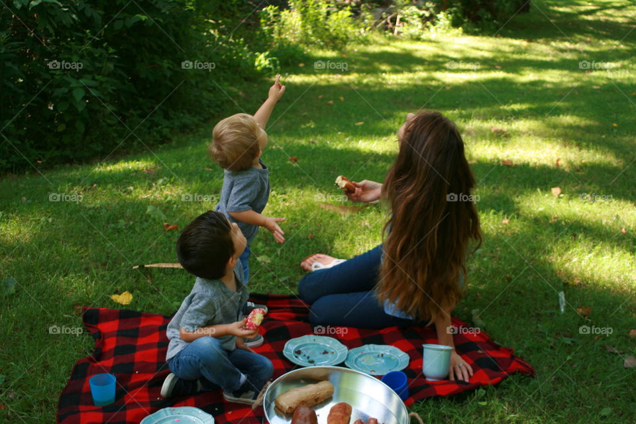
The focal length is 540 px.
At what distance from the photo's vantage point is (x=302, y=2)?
10812mm

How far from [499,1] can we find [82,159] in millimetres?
10663

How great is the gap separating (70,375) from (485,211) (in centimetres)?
345

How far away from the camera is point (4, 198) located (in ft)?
15.1

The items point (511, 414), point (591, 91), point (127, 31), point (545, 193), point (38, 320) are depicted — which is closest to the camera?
point (511, 414)

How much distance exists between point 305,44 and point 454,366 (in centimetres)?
854

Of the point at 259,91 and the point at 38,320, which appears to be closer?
the point at 38,320

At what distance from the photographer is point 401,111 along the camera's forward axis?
7426 mm

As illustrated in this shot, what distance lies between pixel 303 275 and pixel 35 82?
3739 mm

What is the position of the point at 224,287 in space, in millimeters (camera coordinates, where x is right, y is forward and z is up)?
(-444, 2576, -359)

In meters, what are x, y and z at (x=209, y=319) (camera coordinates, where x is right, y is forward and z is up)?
(-0.51, 2.54, -0.51)

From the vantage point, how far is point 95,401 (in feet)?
8.35

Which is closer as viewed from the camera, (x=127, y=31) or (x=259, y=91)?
(x=127, y=31)

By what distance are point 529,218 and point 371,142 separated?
7.46ft

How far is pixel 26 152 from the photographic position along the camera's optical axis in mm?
5613

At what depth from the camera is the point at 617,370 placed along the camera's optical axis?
2.95 meters

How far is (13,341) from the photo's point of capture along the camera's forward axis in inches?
116

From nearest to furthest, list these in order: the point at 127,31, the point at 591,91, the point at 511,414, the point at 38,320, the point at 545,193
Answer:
the point at 511,414
the point at 38,320
the point at 545,193
the point at 127,31
the point at 591,91

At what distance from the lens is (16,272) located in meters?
3.50

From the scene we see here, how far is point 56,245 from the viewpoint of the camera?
12.8 feet

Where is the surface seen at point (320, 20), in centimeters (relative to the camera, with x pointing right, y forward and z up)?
(6, 1049, 373)

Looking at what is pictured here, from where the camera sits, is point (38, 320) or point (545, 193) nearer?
point (38, 320)

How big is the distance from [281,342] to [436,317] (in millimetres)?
912
